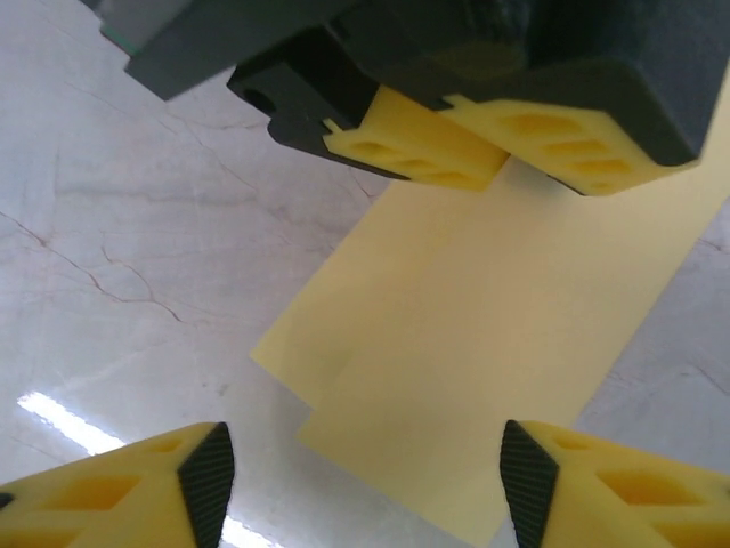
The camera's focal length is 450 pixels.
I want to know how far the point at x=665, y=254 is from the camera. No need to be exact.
Around 16 cm
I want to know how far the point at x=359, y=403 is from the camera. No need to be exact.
Around 15 cm
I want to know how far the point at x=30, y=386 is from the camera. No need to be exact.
Around 14 cm
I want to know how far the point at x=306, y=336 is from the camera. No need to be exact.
Around 15 cm
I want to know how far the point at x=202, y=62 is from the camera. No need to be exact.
Around 6 cm
